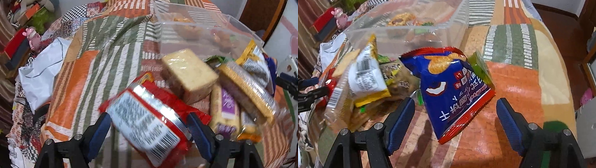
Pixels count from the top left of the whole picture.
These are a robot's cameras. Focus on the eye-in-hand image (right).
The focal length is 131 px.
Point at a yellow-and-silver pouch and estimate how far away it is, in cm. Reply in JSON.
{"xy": [368, 75], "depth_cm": 12.5}
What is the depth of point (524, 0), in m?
0.475
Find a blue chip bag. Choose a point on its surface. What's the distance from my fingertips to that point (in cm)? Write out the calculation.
Where the fingertips would meet: pixel (456, 103), depth ~ 12.9 cm
Blue chip bag: pixel (456, 89), depth ~ 12.5 cm
Forward = object depth - fingertip depth = 12.5 - 12.9 = -0.4 cm
Right of the fingertips ~ 0.1 cm
Down from the fingertips ~ -1.5 cm
Total distance = sqrt(forward**2 + right**2 + down**2) = sqrt((-0.4)**2 + 0.1**2 + (-1.5)**2) = 1.6 cm
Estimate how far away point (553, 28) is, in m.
1.168
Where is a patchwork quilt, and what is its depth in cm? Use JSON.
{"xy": [511, 45], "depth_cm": 21.3}
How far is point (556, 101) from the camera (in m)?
0.149
